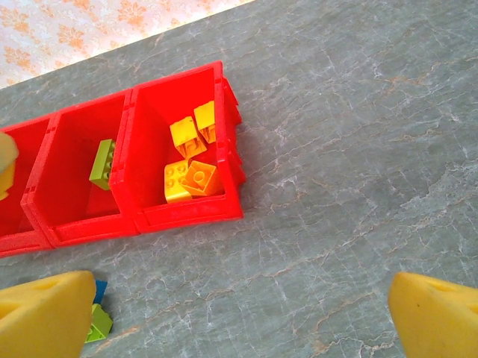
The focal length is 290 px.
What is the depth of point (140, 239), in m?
0.356
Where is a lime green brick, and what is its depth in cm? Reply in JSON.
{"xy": [103, 160], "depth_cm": 38.9}
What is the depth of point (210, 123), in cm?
36.1
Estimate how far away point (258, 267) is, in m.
0.298
